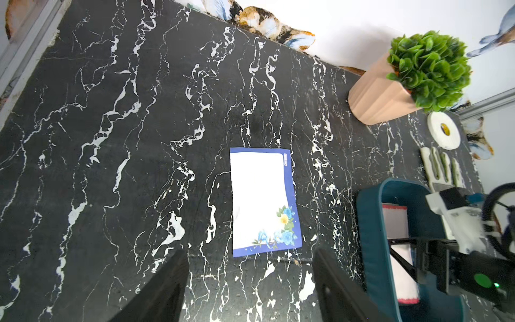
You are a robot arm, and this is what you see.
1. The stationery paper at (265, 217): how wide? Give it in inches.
4.5 in
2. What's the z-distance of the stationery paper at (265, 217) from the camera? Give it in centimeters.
30.1 cm
